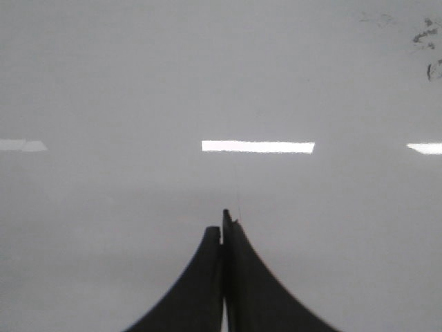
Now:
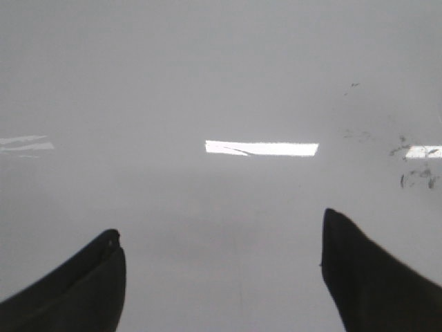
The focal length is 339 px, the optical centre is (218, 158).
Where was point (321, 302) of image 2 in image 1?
[336, 216]
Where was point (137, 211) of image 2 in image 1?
[115, 114]
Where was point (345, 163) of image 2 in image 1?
[362, 52]
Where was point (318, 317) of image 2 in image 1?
[332, 234]
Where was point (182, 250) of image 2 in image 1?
[169, 159]
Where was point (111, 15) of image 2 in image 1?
out of view
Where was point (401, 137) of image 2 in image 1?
[426, 20]
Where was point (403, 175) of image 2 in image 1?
[430, 64]
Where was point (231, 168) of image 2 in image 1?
[226, 60]
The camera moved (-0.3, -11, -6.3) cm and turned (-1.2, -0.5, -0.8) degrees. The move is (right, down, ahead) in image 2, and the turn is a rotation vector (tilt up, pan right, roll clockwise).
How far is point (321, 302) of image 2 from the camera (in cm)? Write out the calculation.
Match in image 1: (336, 216)
Lens distortion: small
Corrected for the turn = (336, 216) rotated by (1.2, 0.5, 0.8) degrees = (338, 211)
Parallax in y = 211 - 302 = -91 px
Pixels from centre = 211 - 158 = 53 px
Depth = (focal length * move down - pixels from centre * move ahead) / parallax = (339 * (-11) - 53 * (-6.3)) / (-91) = (-3729 - (-333.9)) / (-91) = -3395.1 / (-91) = 37.3 cm
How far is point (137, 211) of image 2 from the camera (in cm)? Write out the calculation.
Match in image 1: (115, 114)
Lens distortion: small
Corrected for the turn = (115, 114) rotated by (1.2, 0.5, 0.8) degrees = (119, 105)
Parallax in y = 105 - 211 = -106 px
Pixels from centre = 105 - 158 = -53 px
Depth = (focal length * move down - pixels from centre * move ahead) / parallax = (339 * (-11) - (-53) * (-6.3)) / (-106) = (-3729 - 333.9) / (-106) = -4062.9 / (-106) = 38.3 cm
